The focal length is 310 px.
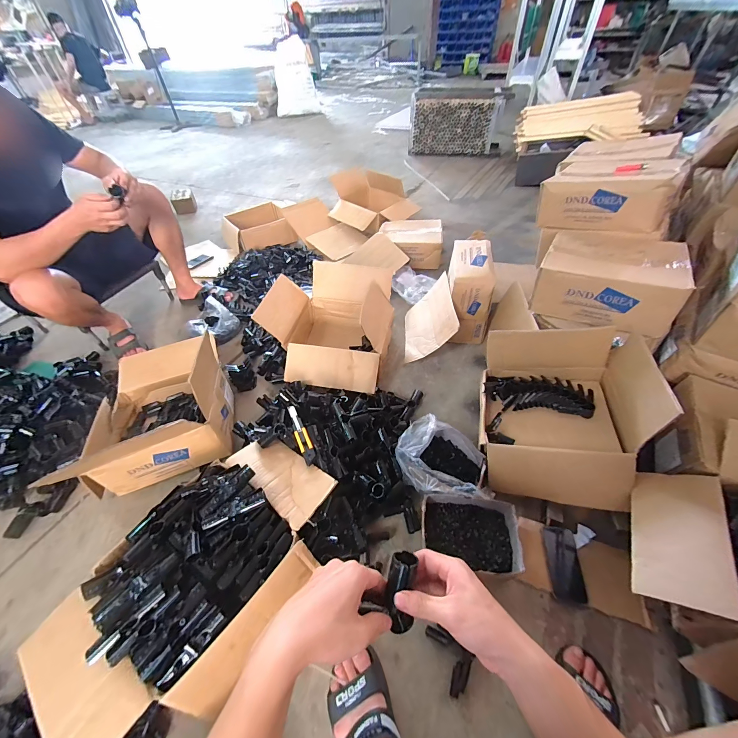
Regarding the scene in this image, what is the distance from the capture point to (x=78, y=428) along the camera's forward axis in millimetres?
948

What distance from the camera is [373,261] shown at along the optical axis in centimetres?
155.0

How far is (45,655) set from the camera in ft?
1.759

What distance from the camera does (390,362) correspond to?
1160 mm

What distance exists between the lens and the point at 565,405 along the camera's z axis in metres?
0.846

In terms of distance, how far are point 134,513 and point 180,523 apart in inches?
11.95

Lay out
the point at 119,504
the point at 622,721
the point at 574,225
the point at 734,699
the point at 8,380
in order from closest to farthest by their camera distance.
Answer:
the point at 734,699, the point at 622,721, the point at 119,504, the point at 574,225, the point at 8,380

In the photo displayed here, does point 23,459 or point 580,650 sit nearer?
point 580,650

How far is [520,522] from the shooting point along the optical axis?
0.775 meters

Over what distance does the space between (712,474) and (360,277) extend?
3.548 ft

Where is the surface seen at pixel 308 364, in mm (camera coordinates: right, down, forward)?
(-196, -16, 1014)

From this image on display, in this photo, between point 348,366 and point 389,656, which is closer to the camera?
point 389,656

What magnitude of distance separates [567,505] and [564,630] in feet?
0.816

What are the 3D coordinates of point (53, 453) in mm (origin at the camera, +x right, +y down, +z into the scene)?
(-905, 242, 896)

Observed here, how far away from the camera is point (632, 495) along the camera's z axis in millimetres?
669

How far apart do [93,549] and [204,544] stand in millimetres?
411

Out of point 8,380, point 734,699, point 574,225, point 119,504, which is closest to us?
point 734,699

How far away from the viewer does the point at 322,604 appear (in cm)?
29.6

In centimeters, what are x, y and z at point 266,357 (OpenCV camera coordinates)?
(-38.5, -4.2, 116.8)

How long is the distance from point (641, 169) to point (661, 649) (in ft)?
4.241

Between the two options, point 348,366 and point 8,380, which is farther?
point 8,380

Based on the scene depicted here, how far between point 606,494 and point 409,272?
3.843 ft

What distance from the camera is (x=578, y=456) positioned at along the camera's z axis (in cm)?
71.6
